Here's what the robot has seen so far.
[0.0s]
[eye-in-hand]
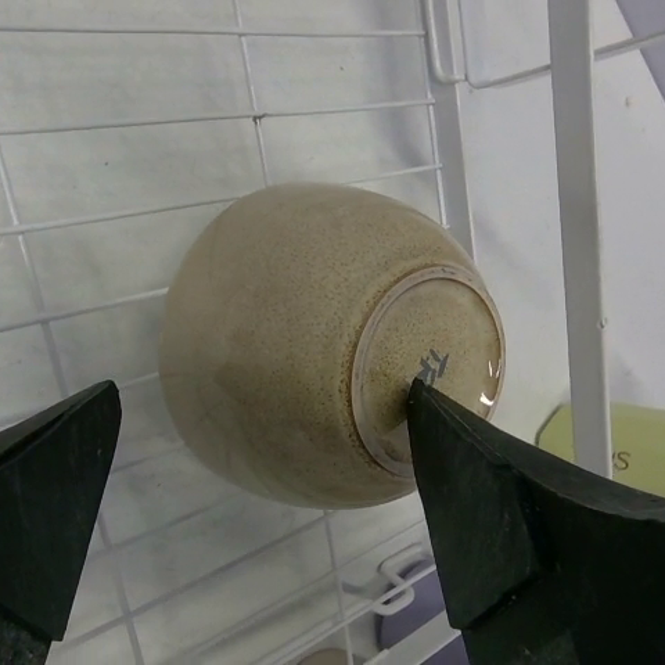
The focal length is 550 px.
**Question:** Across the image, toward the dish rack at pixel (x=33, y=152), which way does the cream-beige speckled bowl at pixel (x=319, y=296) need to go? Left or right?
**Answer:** left

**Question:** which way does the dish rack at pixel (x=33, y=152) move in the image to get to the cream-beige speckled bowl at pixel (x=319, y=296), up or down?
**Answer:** down

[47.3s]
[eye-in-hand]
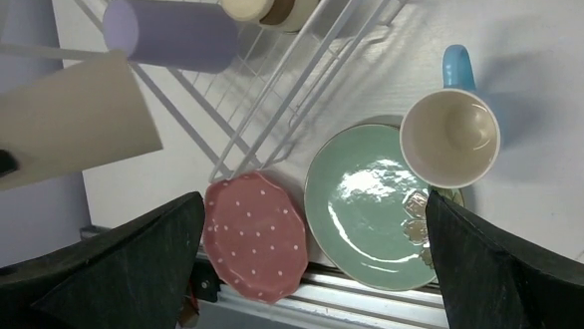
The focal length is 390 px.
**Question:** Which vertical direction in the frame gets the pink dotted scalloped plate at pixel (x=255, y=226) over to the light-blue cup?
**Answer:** up

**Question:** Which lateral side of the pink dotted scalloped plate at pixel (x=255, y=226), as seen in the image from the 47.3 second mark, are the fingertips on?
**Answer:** right

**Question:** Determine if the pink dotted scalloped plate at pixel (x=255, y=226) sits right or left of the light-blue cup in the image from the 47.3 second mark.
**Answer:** left

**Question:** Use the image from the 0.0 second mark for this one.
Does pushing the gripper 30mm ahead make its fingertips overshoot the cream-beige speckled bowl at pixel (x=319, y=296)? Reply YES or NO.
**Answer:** YES

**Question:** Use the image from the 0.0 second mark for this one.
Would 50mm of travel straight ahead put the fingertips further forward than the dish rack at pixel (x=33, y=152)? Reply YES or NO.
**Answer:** NO

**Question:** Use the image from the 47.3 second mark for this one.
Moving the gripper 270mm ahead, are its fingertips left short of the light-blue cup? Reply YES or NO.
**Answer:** NO

